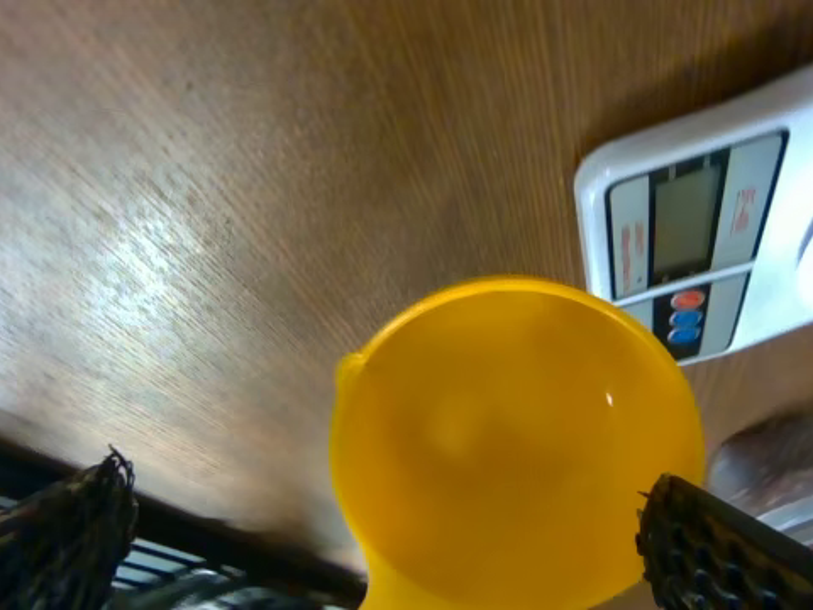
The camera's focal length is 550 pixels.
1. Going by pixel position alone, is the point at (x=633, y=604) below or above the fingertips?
below
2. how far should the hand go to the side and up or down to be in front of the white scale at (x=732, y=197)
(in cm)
right 11.5 and up 2.3
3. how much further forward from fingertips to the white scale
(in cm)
11.4
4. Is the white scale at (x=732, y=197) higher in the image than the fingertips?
yes
